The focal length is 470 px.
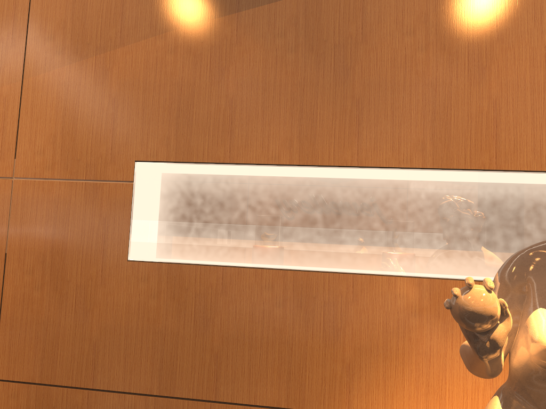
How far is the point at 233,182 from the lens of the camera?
6.13 feet

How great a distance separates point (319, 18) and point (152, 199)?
0.98 metres

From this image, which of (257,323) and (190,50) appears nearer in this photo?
(257,323)

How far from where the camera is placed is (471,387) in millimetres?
1676

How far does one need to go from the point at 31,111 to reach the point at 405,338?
178cm

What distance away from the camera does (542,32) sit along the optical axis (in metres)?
1.75

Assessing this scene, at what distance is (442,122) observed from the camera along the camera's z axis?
177cm

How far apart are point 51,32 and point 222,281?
1307mm

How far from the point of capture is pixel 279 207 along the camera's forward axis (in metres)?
1.83

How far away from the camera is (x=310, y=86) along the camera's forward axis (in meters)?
1.85

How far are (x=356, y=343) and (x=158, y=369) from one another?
0.77 meters

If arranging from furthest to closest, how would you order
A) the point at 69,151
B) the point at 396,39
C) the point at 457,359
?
the point at 69,151 > the point at 396,39 > the point at 457,359

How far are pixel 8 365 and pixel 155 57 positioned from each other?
1.40 m

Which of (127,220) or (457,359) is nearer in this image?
(457,359)

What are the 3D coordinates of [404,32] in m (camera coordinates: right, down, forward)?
(0.51, -0.66, 1.82)

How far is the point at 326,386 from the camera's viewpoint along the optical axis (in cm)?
175

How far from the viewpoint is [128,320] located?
188 centimetres

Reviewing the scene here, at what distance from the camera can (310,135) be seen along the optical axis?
1837 millimetres

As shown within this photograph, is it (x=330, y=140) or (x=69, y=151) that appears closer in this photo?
(x=330, y=140)

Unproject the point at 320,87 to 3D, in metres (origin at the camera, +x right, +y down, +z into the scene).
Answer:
(0.19, -0.46, 1.85)

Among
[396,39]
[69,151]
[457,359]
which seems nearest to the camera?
[457,359]

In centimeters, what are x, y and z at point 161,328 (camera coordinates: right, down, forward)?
(-44, 49, 185)

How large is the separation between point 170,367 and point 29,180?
0.98 metres
